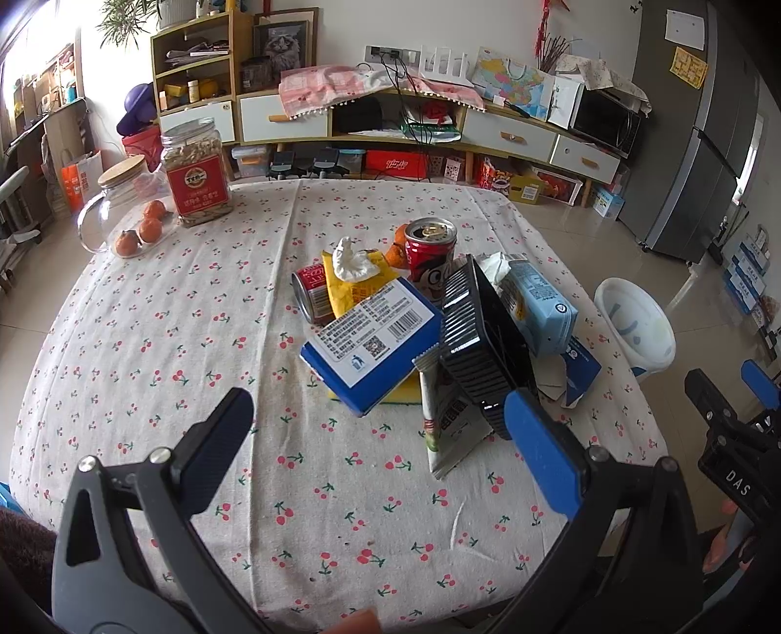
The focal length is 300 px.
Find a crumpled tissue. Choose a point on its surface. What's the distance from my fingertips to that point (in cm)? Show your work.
Where the fingertips would meet: pixel (377, 385), depth ≈ 13.1 cm
Crumpled tissue: pixel (349, 256), depth ≈ 23.6 cm
Ahead = object depth − fingertip depth = 23.6 − 13.1 = 10.5 cm
Right of the fingertips ≈ -2.2 cm
Down from the fingertips ≈ -7.5 cm
Straight-line distance = √(ahead² + right² + down²) = √(10.5² + (-2.2)² + (-7.5)²) = 13.1 cm
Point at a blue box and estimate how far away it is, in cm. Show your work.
Pixel: (371, 342)
Edge pixels: (349, 310), (407, 375)
Apparent span = √((407 − 349)² + (375 − 310)²) = 87 px
True span ≈ 5.6 cm
Distance = focal length × true span / apparent span = 300 × 5.6 / 87 = 19.3 cm
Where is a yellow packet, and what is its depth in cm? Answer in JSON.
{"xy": [349, 288], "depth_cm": 23.5}
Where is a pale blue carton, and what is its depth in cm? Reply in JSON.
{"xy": [540, 307], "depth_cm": 22.3}
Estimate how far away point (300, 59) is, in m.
0.96
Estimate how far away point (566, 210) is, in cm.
126.6
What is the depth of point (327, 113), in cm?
97.5
